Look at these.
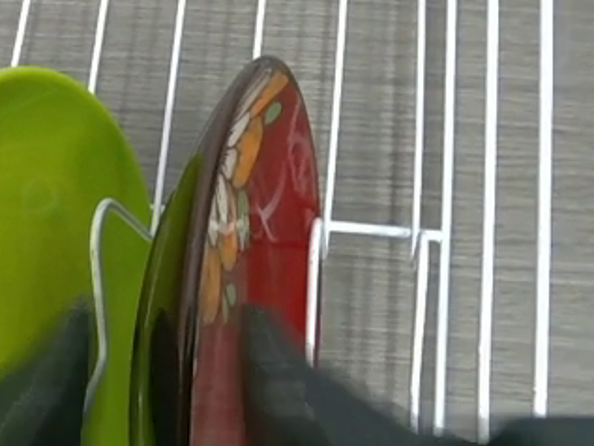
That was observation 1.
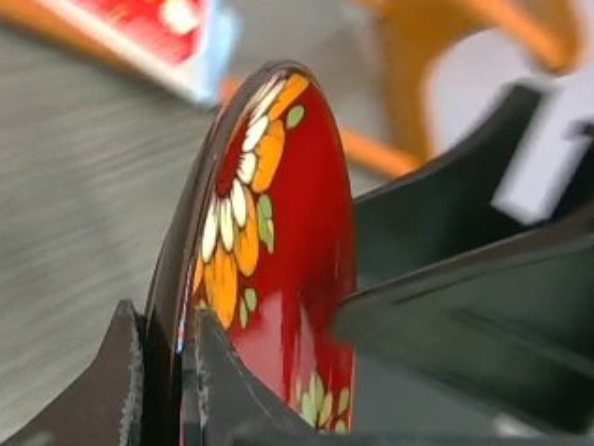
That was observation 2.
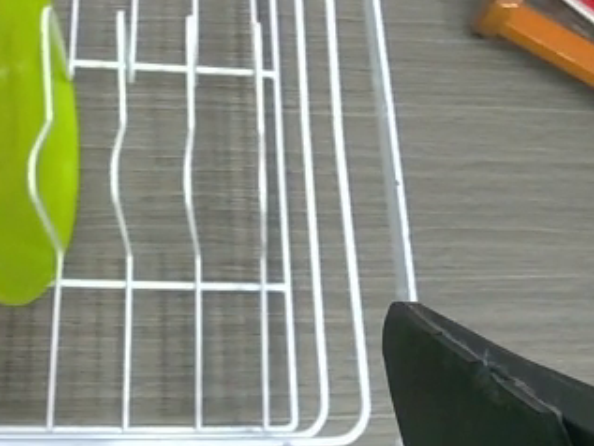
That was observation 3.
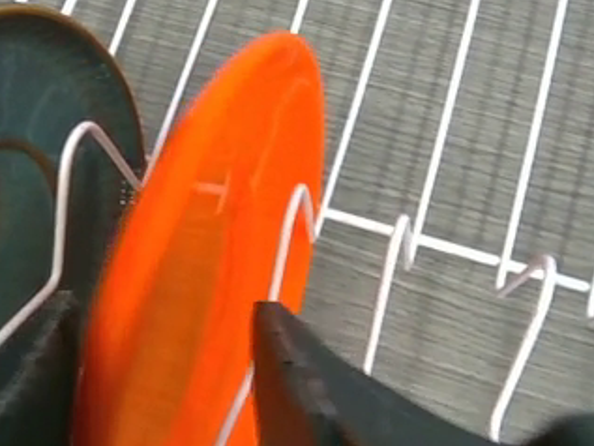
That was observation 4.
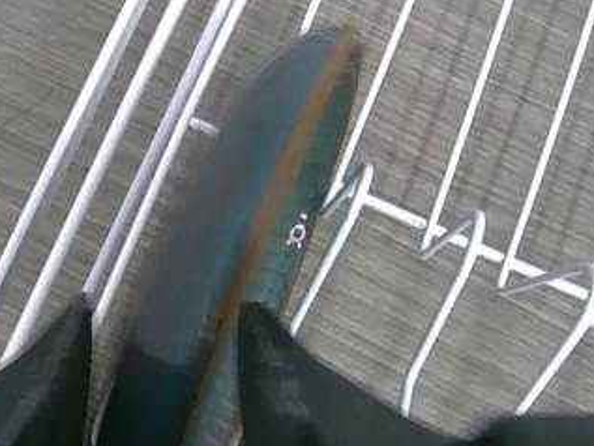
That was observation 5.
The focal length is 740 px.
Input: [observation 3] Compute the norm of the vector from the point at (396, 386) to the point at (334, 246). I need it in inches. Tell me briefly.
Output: About 8.8 in, straight-line.
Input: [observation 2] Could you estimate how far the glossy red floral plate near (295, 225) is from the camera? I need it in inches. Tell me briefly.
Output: The glossy red floral plate near (295, 225) sits about 8.6 in away.
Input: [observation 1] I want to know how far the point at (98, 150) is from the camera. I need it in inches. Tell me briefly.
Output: That's 8.4 in.
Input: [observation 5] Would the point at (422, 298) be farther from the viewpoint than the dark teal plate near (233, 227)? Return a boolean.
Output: true
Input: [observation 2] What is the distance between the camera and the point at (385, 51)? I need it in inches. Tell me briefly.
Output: Estimated at 27.1 in.
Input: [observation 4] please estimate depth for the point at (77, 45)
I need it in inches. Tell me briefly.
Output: Roughly 7.8 in.
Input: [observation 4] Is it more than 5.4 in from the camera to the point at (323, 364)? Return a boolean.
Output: false
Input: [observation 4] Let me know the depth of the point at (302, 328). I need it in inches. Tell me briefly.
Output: I'd estimate 5.0 in.
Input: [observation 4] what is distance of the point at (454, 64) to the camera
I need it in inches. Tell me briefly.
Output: 11.4 in or so.
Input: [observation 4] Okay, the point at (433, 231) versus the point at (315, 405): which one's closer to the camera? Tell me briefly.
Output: The point at (315, 405), I think.
